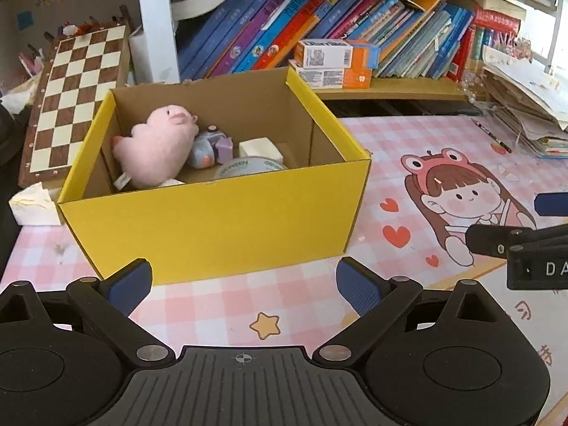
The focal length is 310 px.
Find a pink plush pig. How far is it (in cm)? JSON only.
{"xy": [156, 148], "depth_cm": 33.7}
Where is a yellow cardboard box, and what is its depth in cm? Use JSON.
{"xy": [215, 219], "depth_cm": 23.4}
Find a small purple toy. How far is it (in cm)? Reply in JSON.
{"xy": [208, 148], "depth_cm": 38.9}
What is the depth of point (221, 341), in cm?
23.8
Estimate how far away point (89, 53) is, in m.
0.421
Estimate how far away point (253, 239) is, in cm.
25.7
